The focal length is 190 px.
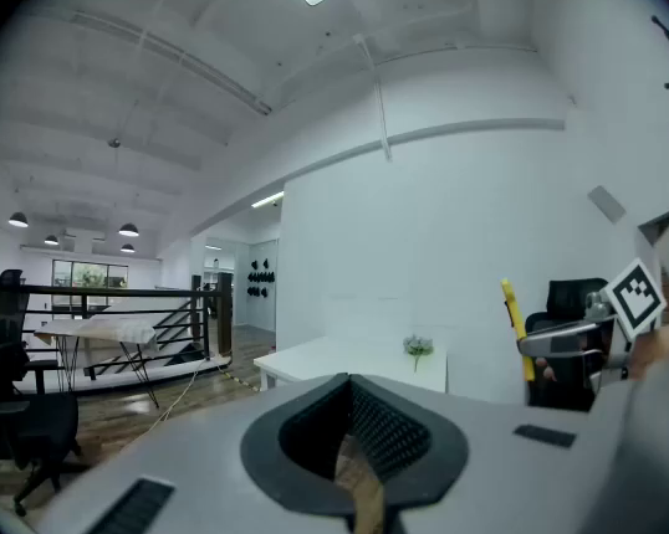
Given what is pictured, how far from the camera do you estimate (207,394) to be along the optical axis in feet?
4.986

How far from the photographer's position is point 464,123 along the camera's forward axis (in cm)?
92.7

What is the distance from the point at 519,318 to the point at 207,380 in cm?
273.8

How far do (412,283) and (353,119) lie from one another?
146.2 cm

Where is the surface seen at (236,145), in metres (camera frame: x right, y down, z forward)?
(-1.608, -1.997, 2.658)

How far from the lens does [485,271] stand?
85.5 cm

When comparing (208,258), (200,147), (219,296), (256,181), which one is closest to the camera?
(256,181)

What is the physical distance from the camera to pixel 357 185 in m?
1.363

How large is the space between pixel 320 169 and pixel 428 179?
3.097 feet

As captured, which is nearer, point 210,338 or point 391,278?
point 391,278

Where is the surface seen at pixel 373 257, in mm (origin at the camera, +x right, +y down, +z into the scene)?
(258, -64, 1225)

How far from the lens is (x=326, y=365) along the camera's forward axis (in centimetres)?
78.8

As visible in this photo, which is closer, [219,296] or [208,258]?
[219,296]

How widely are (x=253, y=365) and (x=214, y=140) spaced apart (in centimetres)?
386.9

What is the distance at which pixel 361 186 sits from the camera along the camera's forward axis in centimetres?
134.4

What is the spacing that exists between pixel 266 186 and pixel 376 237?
144.2 cm

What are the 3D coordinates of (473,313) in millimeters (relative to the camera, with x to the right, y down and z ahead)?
(763, 249, 861)

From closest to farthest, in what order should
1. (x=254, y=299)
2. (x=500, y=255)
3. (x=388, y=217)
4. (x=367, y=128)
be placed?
(x=500, y=255) → (x=388, y=217) → (x=367, y=128) → (x=254, y=299)

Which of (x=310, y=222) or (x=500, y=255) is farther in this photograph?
(x=310, y=222)

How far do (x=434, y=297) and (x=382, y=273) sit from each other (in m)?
0.356

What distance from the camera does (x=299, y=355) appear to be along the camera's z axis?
0.910 meters

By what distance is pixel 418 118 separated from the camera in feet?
3.598

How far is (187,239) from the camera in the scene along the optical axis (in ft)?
13.138
